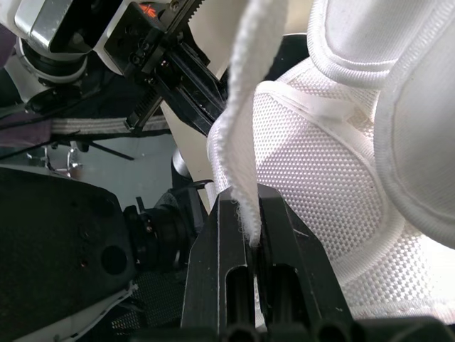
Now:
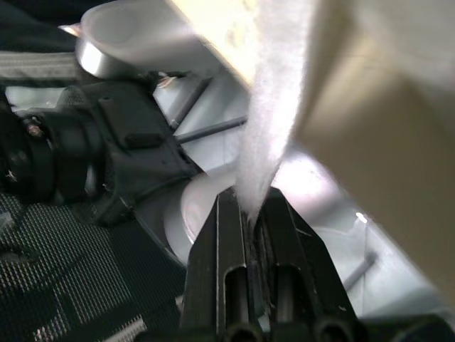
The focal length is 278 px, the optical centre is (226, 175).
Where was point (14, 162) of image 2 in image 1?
[139, 252]
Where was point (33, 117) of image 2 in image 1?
[148, 220]
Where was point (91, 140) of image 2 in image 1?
[178, 233]
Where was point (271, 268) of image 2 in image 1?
on the gripper
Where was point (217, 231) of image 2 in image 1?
on the gripper
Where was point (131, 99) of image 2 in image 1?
hidden
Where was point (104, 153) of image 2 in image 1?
[185, 242]
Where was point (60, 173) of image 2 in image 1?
[160, 255]
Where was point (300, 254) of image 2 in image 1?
on the gripper
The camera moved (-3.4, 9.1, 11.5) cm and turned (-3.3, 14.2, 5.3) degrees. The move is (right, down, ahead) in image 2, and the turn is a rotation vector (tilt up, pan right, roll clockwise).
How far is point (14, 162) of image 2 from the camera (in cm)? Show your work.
Same point in image 1: (139, 252)
Lens distortion: small
With the camera's turn undone = (139, 252) rotated by (3.3, -14.2, -5.3) degrees = (65, 255)
Disparity in y = 255 - 162 = 93 px
Pixels from centre = 255 - 175 = 80 px
Depth = (focal length * move down - pixels from centre * move ahead) / disparity = (278 * 9.1 - 80 * 11.5) / 93 = (2529.8 - 920) / 93 = 1609.8 / 93 = 17.3 cm
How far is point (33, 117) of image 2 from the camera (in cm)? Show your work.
Same point in image 1: (148, 220)
Lens distortion: small
With the camera's turn undone = (148, 220) rotated by (3.3, -14.2, -5.3) degrees = (72, 219)
Disparity in y = 219 - 117 = 102 px
Pixels from centre = 219 - 175 = 44 px
Depth = (focal length * move down - pixels from centre * move ahead) / disparity = (278 * 9.1 - 44 * 11.5) / 102 = (2529.8 - 506) / 102 = 2023.8 / 102 = 19.8 cm
